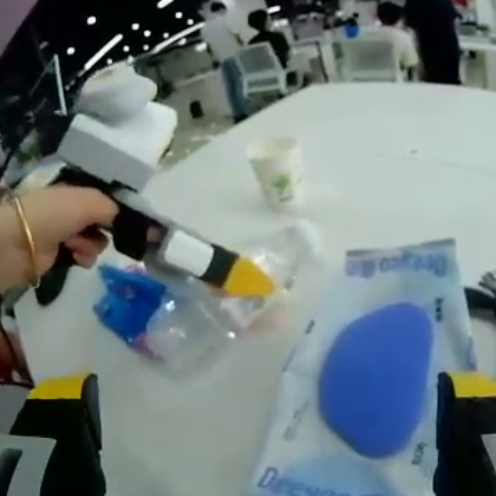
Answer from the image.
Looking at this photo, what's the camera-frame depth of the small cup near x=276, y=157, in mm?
330 mm

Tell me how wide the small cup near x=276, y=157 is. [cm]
6.0 cm

